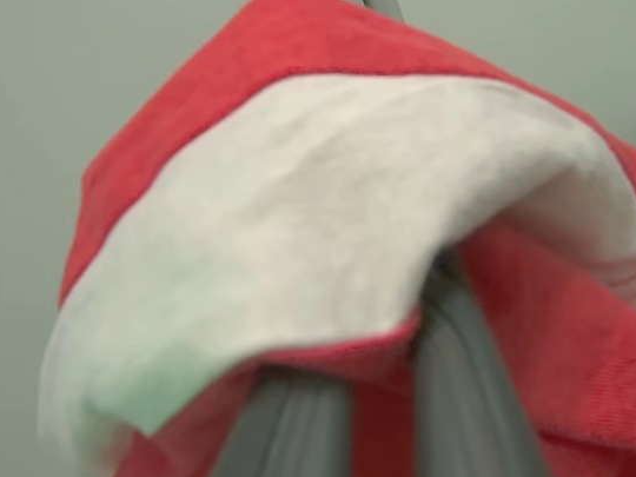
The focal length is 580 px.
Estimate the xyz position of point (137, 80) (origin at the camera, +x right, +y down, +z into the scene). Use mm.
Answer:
(-166, -147, 530)

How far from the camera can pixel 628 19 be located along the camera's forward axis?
3.464 ft

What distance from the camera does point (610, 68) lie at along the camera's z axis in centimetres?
103.7

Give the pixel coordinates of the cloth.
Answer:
[365,201]

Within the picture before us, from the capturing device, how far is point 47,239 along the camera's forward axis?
508 mm

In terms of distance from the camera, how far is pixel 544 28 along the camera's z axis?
2.962 feet

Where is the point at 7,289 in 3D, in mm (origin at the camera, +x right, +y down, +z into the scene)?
(-252, 40, 495)

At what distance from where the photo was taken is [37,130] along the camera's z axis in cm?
48.7

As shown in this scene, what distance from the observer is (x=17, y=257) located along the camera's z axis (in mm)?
495

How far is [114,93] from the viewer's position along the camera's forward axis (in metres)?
0.52

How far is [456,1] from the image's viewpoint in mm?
774
